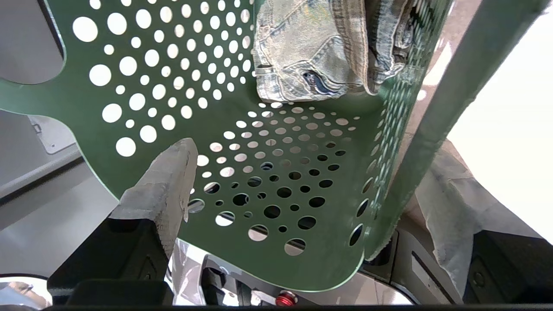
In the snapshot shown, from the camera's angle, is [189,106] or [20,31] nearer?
[189,106]

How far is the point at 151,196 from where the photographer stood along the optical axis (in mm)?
88

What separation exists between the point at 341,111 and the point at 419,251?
207mm

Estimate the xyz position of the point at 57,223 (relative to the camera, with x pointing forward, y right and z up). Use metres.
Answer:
(0.840, -0.657, -0.201)

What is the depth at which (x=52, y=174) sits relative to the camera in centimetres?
80.9

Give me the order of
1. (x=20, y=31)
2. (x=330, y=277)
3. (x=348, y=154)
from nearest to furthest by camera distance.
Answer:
(x=330, y=277), (x=348, y=154), (x=20, y=31)

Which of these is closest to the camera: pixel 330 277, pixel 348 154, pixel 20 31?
pixel 330 277

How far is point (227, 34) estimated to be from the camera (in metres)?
0.380

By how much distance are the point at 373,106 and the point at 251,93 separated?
0.591 ft

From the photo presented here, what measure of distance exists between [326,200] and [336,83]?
144 millimetres

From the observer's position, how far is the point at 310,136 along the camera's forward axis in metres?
0.376

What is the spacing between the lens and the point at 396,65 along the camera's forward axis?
0.290 m

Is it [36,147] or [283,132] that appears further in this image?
[36,147]

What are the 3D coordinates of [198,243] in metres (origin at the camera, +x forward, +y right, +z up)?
(0.253, -0.070, -0.078)

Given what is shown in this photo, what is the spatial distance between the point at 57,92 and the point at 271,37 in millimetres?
233

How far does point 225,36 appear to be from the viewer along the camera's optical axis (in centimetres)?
37.8

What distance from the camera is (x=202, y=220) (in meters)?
0.276

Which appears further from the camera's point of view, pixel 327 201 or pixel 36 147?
pixel 36 147

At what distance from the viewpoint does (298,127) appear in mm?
392

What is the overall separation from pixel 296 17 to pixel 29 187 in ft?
2.835

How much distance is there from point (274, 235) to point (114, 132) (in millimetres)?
191

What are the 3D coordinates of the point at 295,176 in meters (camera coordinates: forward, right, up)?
(0.329, 0.022, -0.024)

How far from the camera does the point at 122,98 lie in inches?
11.19
